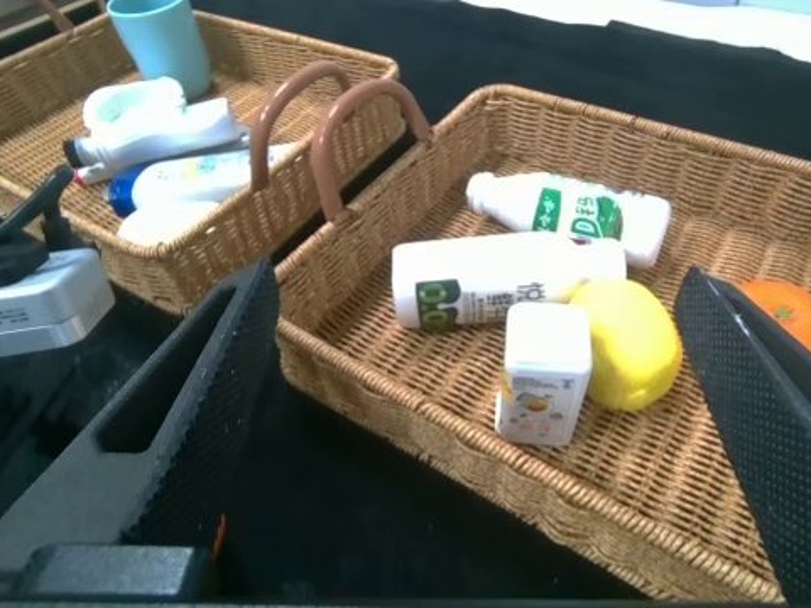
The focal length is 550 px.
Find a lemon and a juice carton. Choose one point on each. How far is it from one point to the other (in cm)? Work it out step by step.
Lemon: at (627, 343), depth ≈ 29.7 cm
Juice carton: at (543, 372), depth ≈ 26.6 cm
Gap in the image plane ≈ 5.3 cm
Depth gap = 29.7 - 26.6 = 3.1 cm
Distance = √(gap in the image plane² + depth gap²) = √(5.3² + 3.1²) = 6.1 cm
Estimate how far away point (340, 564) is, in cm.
28.8
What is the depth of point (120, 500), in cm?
7.0
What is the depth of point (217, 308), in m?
0.10
